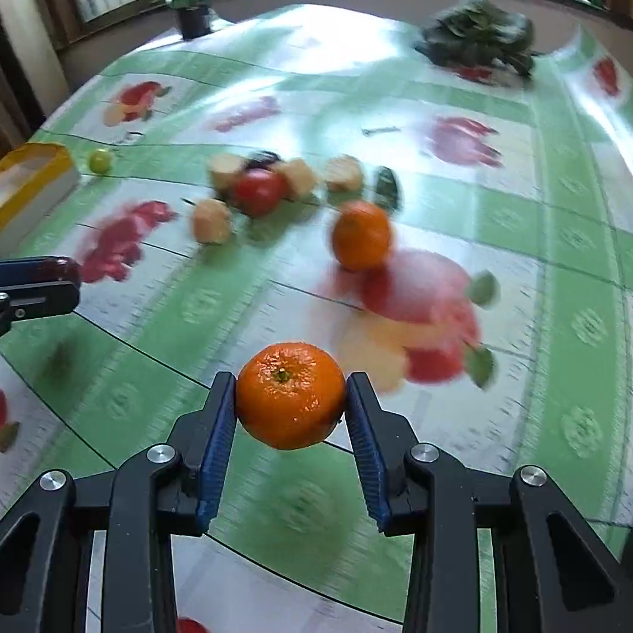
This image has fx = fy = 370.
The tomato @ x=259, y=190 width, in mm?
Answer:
33 mm
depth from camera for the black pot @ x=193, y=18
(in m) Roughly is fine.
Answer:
0.48 m
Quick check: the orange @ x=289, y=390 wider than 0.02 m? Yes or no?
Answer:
yes
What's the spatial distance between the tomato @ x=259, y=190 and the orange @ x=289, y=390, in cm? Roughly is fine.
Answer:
15 cm
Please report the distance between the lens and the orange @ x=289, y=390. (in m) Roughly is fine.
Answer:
0.11 m
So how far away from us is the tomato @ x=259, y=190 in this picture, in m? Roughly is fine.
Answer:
0.22 m
